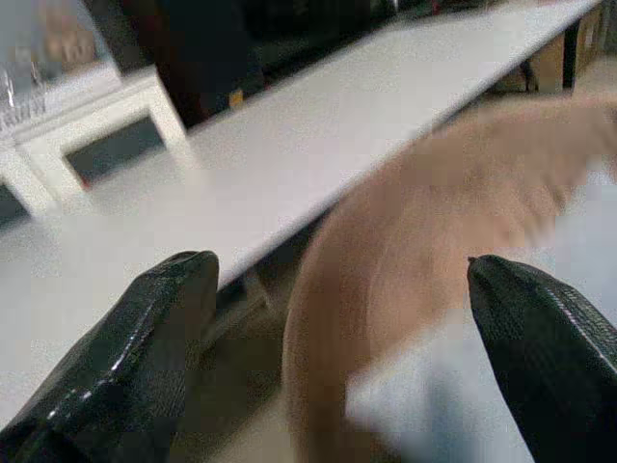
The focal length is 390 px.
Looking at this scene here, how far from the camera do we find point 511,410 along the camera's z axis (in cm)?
8.5

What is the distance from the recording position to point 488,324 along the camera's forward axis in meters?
0.09

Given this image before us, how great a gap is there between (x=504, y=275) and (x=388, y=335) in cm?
27.2

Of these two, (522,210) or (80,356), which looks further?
(522,210)

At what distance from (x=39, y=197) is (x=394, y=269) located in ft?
2.68

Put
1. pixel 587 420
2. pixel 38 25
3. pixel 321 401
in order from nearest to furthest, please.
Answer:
1. pixel 587 420
2. pixel 321 401
3. pixel 38 25

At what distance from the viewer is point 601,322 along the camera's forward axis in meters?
0.07

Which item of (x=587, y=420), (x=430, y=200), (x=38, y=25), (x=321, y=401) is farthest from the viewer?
(x=38, y=25)

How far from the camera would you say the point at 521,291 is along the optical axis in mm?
83

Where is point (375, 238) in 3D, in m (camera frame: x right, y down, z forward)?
(0.068, 0.008, 0.425)

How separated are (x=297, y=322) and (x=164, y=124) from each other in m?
0.76

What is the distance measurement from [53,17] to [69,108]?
20.8 cm

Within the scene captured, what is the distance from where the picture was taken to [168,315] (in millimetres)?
72

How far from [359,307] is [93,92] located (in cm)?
86.3

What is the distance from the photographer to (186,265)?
88 mm

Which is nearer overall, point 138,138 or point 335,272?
point 335,272

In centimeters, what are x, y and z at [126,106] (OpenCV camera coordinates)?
(-43.1, -29.1, 91.9)

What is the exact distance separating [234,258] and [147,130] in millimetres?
649

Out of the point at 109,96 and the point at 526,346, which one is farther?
the point at 109,96

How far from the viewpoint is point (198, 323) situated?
87 millimetres

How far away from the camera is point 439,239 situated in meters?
0.43

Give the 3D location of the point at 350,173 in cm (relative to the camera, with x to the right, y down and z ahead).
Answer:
(5.2, -7.9, 53.8)

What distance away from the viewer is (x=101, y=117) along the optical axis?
2.965ft
